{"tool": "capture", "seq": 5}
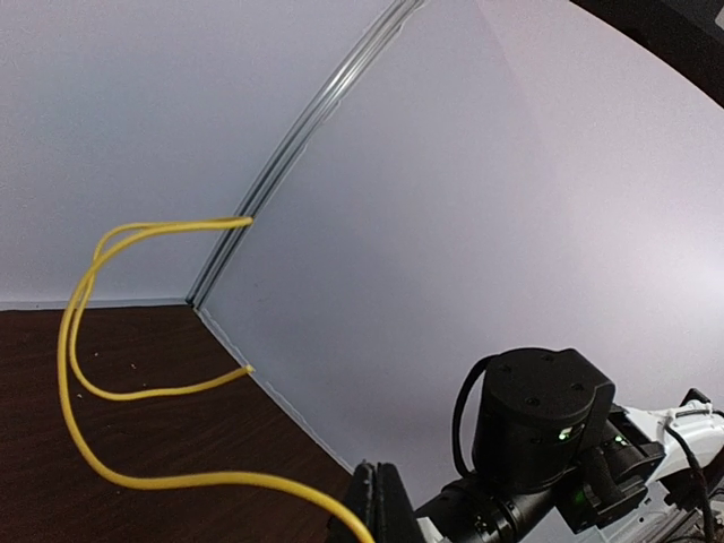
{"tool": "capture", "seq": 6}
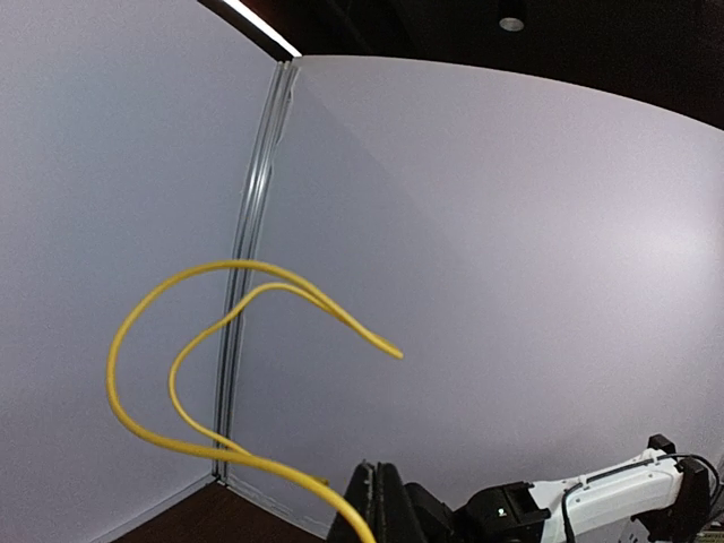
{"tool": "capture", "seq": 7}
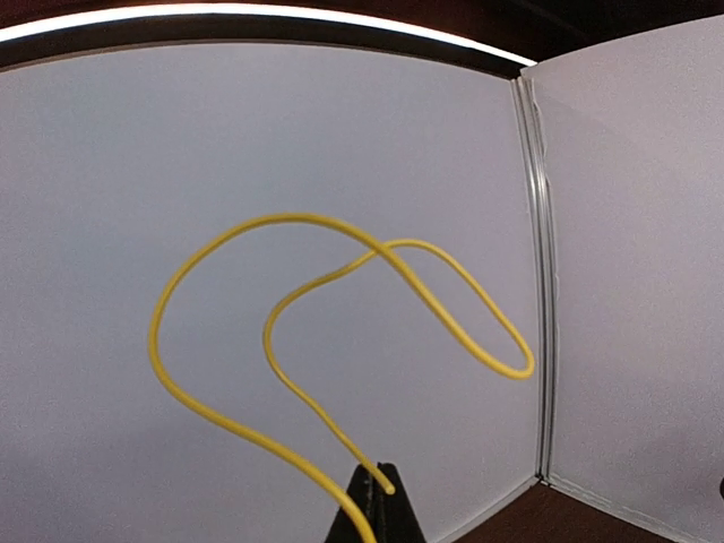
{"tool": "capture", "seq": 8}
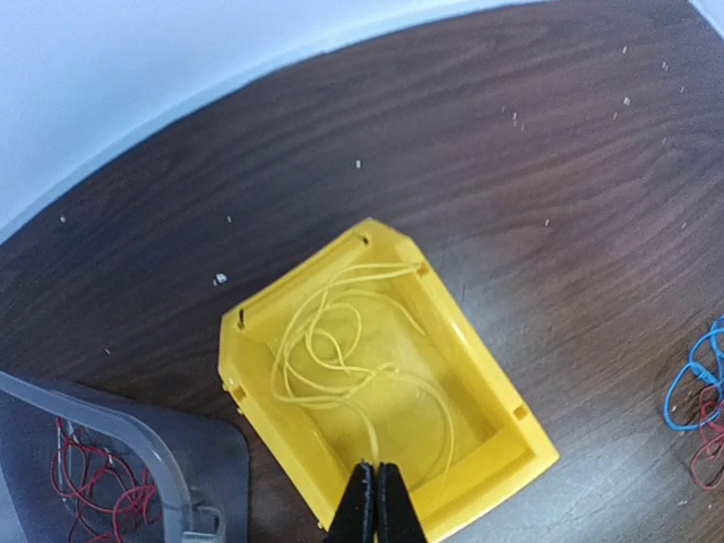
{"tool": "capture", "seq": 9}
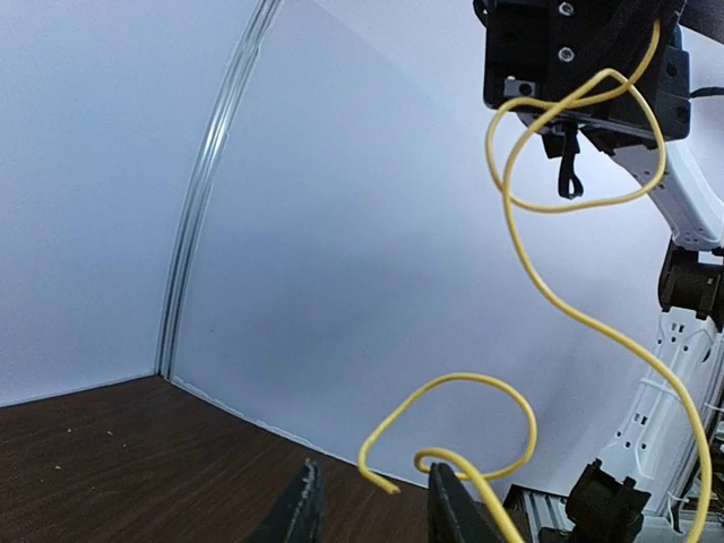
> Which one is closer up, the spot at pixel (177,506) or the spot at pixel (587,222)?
The spot at pixel (177,506)
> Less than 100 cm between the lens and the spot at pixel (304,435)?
Yep
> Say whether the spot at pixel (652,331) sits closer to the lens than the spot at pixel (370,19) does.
Yep
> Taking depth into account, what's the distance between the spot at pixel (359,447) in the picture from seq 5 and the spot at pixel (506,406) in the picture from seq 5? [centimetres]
About 56.2 cm
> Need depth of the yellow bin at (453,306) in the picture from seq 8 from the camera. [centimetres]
About 18.6 cm
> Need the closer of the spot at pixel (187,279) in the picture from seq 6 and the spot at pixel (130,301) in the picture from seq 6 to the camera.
The spot at pixel (130,301) in the picture from seq 6
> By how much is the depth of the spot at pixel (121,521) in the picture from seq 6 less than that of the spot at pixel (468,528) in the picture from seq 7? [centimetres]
16.8 cm
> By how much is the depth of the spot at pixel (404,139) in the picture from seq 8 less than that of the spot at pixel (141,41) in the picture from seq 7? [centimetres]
109.7 cm
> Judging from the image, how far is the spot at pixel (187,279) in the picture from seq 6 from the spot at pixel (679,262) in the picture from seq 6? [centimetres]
About 84.8 cm
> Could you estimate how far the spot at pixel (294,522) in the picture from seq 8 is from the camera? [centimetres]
About 23.6 cm
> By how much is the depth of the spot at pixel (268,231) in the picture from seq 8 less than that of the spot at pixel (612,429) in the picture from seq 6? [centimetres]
24.2 cm
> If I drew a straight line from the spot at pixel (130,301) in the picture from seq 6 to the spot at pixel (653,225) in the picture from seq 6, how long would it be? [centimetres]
About 85.0 cm
